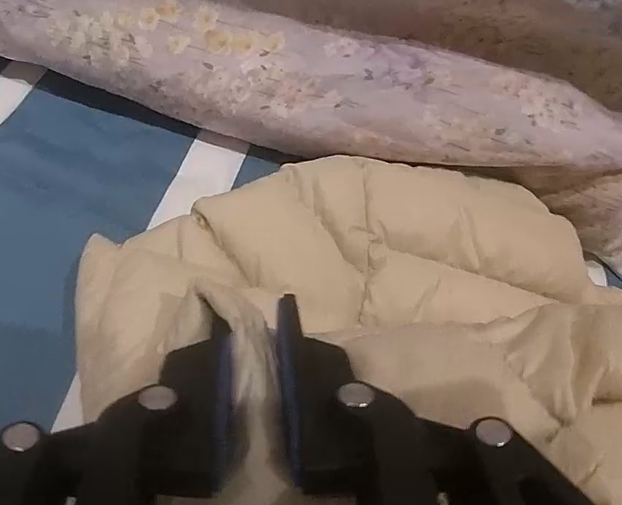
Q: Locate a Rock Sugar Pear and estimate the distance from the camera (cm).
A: Not visible.
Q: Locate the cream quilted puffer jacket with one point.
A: (440, 281)
